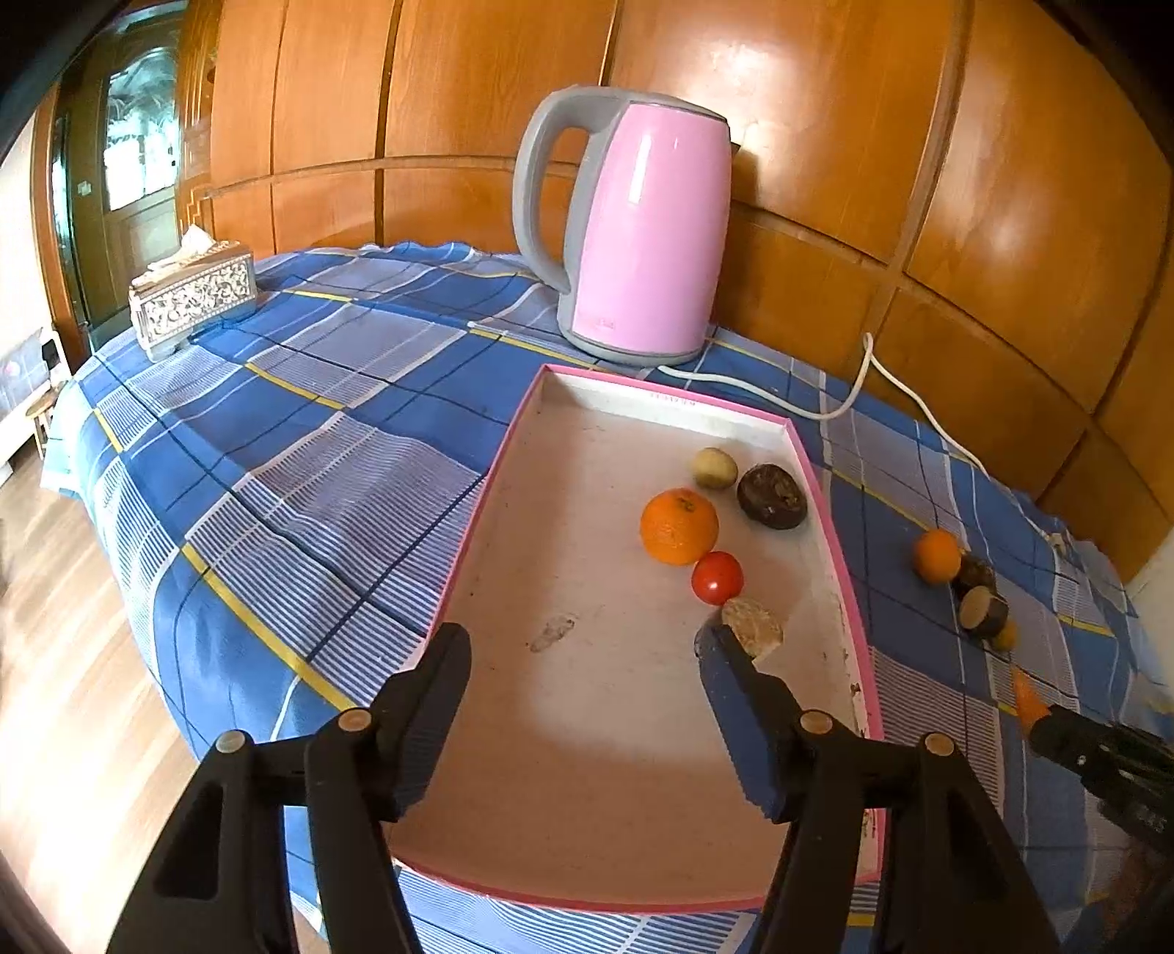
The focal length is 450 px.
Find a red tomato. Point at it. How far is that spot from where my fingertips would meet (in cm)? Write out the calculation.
Where the fingertips would meet: at (582, 628), depth ≈ 13.1 cm
Red tomato: at (717, 578), depth ≈ 20.5 cm
Ahead = object depth - fingertip depth = 20.5 - 13.1 = 7.4 cm
Right of the fingertips ≈ 6.4 cm
Down from the fingertips ≈ -0.3 cm
Distance = √(ahead² + right² + down²) = √(7.4² + 6.4² + (-0.3)²) = 9.8 cm
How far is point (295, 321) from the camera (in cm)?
40.5
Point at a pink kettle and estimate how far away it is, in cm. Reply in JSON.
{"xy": [639, 228], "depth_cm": 30.5}
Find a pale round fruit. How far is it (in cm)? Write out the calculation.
Pixel: (714, 468)
Edges: (691, 462), (737, 477)
Span in the image = √((737 - 691)² + (477 - 462)²) = 48 px
Real span ≈ 3.1 cm
Depth = focal length × real span / span in the image = 450 × 3.1 / 48 = 29.1 cm
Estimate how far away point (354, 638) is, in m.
0.18
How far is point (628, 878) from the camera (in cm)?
12.5
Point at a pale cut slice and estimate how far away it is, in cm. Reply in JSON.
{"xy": [753, 628], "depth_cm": 18.3}
